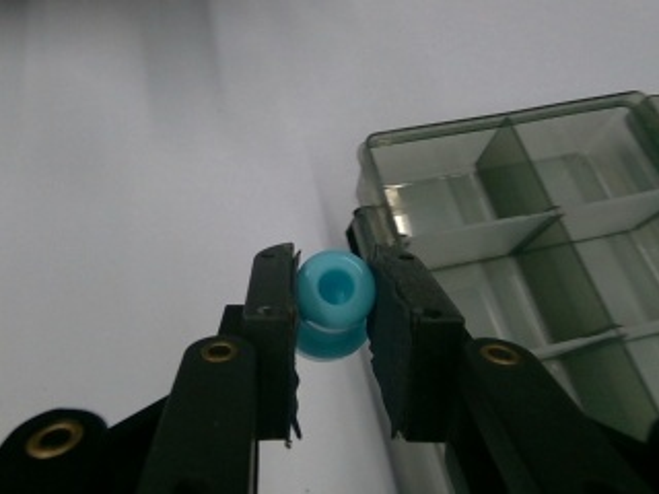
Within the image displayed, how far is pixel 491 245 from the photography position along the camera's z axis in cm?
19.8

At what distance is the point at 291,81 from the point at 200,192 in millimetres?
86

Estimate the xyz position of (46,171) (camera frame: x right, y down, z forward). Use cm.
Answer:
(-14.4, -3.8, 21.5)

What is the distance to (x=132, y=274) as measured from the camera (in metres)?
0.198

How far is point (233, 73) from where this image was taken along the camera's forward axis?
25.1 centimetres

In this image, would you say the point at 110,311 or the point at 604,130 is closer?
the point at 110,311

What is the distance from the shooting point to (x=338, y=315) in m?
0.084

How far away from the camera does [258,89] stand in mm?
247

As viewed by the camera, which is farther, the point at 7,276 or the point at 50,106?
the point at 50,106

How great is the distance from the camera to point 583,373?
0.606 ft

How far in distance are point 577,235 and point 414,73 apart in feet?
0.406

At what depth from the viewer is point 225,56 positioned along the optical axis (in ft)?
0.836

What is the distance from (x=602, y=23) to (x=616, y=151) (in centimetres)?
11.1

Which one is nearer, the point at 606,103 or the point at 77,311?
the point at 77,311

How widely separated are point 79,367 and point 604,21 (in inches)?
13.82

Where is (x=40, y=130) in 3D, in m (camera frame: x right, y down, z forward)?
(-0.154, -0.062, 0.224)

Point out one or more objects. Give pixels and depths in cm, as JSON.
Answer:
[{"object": "small blue plastic spool", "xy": [332, 303], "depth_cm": 8.5}]

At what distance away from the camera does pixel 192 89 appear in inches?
9.57
